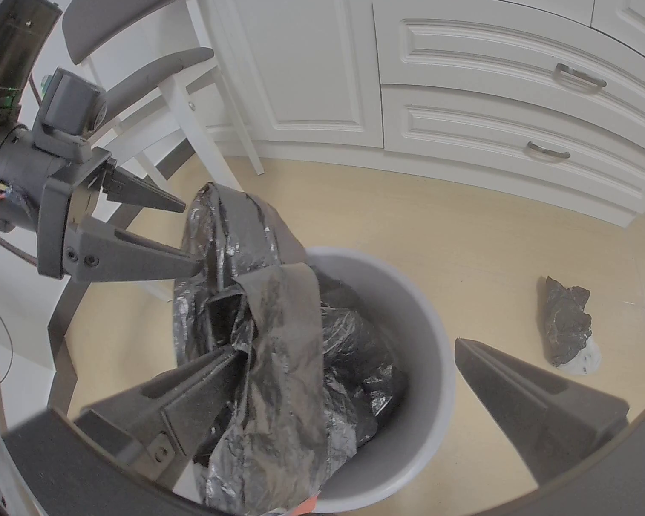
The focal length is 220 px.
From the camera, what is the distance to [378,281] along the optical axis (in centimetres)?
21.0

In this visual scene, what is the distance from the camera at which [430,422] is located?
0.427ft

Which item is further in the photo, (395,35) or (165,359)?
(165,359)

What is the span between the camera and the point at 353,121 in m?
0.496

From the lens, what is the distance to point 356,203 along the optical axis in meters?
0.566

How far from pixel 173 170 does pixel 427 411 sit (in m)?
1.279

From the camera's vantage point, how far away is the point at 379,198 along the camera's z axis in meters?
0.557

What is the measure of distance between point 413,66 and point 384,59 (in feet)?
0.196

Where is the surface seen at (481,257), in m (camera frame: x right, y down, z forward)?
(0.341, 0.006, 0.405)

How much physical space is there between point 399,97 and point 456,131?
0.151 m

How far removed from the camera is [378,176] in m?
0.600

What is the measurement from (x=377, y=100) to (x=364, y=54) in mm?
110

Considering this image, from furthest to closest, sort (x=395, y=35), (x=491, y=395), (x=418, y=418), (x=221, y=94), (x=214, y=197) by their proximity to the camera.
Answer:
1. (x=221, y=94)
2. (x=395, y=35)
3. (x=418, y=418)
4. (x=214, y=197)
5. (x=491, y=395)

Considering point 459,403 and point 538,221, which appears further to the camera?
point 538,221

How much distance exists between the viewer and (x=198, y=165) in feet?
3.035

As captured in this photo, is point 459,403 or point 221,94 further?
point 221,94

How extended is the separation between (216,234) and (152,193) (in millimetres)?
109

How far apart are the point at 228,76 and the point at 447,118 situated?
24.47 inches

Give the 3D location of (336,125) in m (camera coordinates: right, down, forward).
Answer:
(0.031, -0.356, 0.532)

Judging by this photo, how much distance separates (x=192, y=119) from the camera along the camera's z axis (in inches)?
9.69

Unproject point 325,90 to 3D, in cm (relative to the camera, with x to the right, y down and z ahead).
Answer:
(-0.1, -40.5, 44.9)

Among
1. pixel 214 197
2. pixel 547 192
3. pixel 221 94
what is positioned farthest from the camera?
pixel 221 94

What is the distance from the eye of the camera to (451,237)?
447 mm
